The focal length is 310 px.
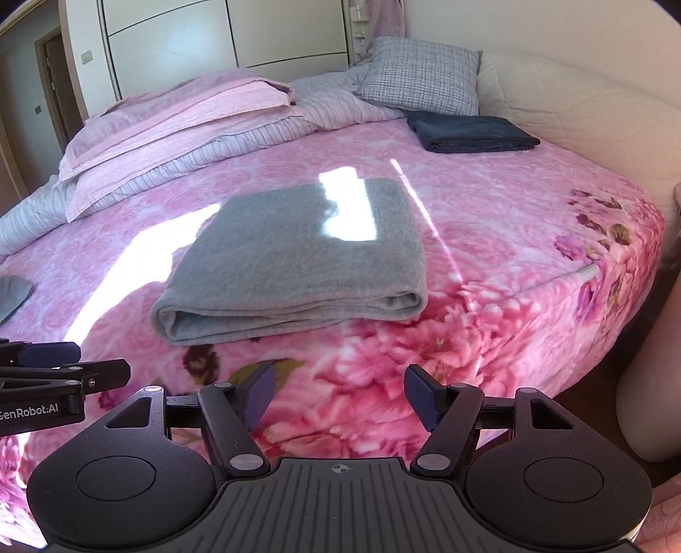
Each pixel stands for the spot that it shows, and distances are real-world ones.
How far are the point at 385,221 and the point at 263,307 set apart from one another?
0.175 m

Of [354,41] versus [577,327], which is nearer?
[577,327]

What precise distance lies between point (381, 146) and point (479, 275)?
21.85 inches

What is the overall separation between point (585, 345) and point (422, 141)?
0.627 metres

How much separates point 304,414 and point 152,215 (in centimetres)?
63.7

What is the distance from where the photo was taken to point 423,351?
0.300 m

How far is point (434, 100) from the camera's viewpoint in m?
0.855

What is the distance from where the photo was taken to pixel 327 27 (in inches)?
71.24

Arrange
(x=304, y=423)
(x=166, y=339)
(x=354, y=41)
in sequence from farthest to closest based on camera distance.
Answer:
(x=354, y=41) → (x=166, y=339) → (x=304, y=423)

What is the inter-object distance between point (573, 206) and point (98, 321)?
2.743 ft

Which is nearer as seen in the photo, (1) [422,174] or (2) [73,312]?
(2) [73,312]

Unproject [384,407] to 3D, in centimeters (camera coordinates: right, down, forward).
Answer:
(4.3, 10.7, 28.1)

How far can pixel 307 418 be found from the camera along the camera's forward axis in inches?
10.57

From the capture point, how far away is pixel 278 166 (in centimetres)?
74.7

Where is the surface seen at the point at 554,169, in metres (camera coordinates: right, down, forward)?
(0.518, -0.297, 0.591)

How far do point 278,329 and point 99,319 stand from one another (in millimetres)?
311

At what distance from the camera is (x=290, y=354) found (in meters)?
0.304

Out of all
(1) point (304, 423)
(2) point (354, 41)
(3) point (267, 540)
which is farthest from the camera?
(2) point (354, 41)

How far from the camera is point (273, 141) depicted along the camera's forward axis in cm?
85.5

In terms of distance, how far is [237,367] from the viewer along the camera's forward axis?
29.7cm

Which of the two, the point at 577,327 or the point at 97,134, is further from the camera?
the point at 97,134

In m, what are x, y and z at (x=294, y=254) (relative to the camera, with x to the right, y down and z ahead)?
(-0.048, -0.042, 0.341)

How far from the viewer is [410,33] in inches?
52.94
